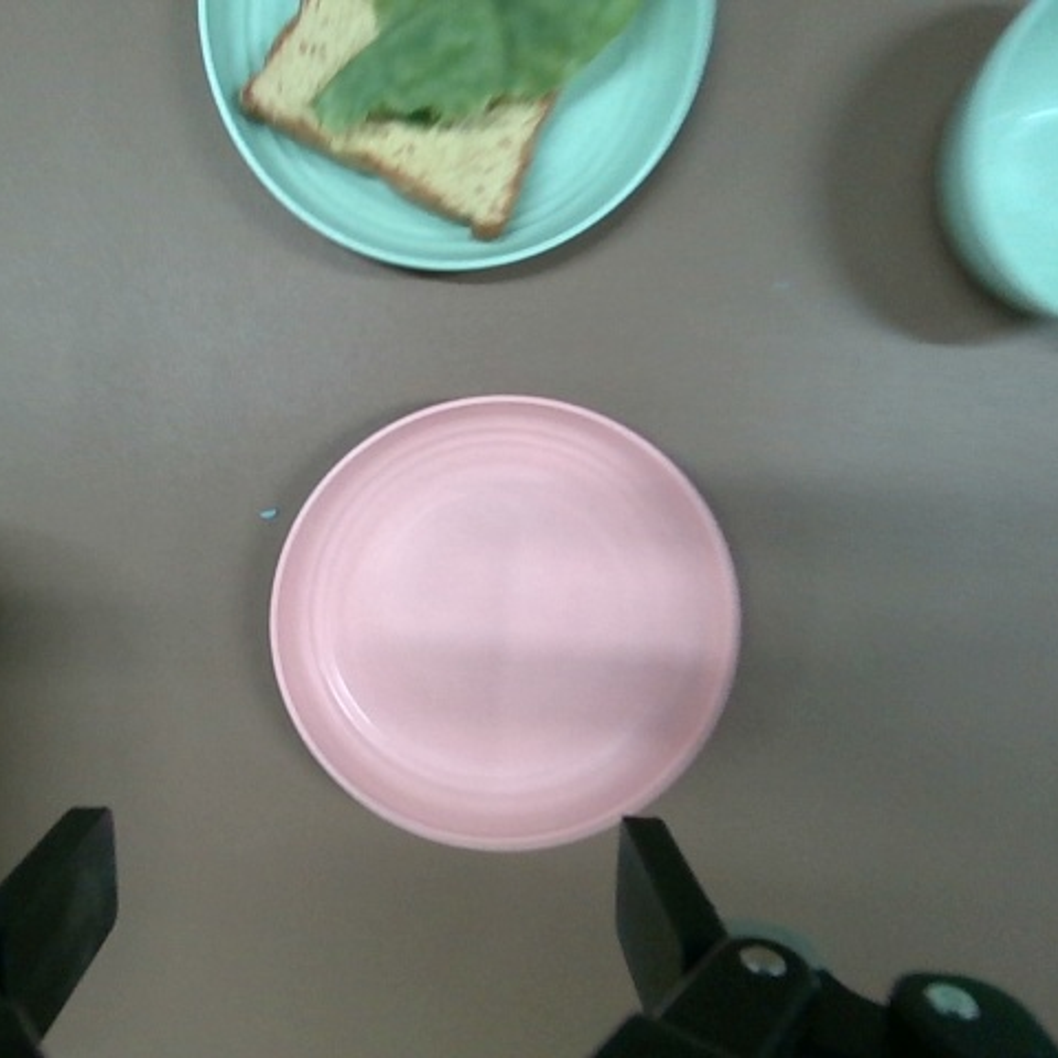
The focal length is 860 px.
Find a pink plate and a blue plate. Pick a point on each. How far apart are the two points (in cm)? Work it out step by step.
Pink plate: pixel (505, 596), depth ≈ 38.7 cm
Blue plate: pixel (613, 126), depth ≈ 34.7 cm
Gap across the image ≈ 19.9 cm
Depth gap = 38.7 - 34.7 = 4.0 cm
Distance = √(gap across the image² + depth gap²) = √(19.9² + 4.0²) = 20.3 cm
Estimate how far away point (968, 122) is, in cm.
30.8
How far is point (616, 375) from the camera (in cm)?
37.2
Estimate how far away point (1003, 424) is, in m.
0.368
